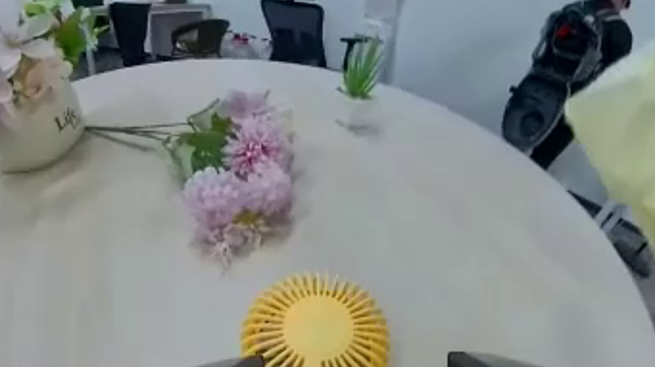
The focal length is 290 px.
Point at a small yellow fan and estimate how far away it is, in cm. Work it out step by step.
Position in the image: (319, 331)
Edge pixels: (242, 344), (387, 344)
Apparent size = 387 − 242 = 145 px
True size ≈ 7.8 cm
Distance from the camera = focal length × true size / apparent size = 290 × 7.8 / 145 = 15.6 cm
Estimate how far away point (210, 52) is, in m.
2.329
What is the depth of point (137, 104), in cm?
38.5
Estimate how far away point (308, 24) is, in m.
2.073
